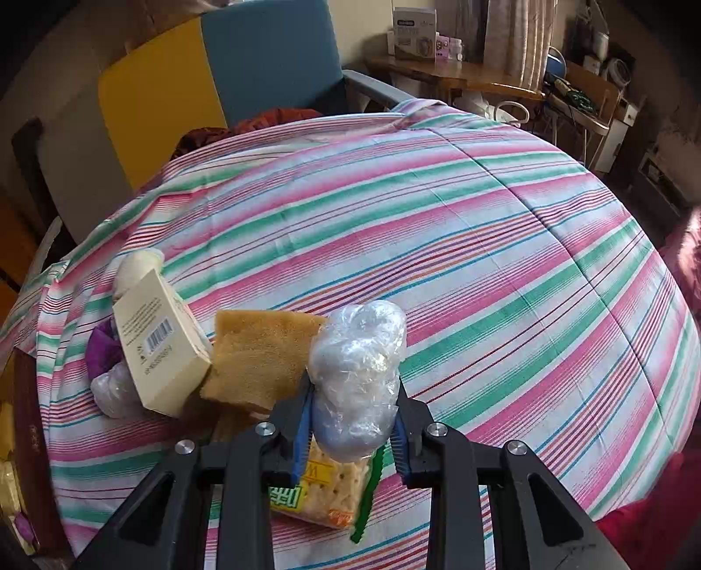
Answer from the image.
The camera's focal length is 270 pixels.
- the spot at <301, 158> depth value (inches): 12
- the spot at <412, 127> z distance from camera (inches): 15
- the spot at <321, 237> depth from viewpoint (inches): 9
- depth reading for the spot at <492, 179> (inches): 10
